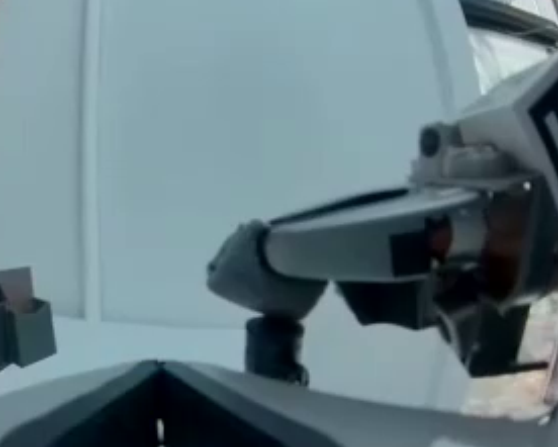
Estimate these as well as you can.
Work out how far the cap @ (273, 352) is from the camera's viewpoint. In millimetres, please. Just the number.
158
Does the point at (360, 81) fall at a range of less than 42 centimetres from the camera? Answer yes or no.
No.
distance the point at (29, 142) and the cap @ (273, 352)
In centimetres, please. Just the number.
77.3
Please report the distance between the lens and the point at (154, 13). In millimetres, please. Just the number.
618
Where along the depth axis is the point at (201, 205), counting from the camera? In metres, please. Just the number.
0.653
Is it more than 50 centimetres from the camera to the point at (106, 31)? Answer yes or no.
Yes.
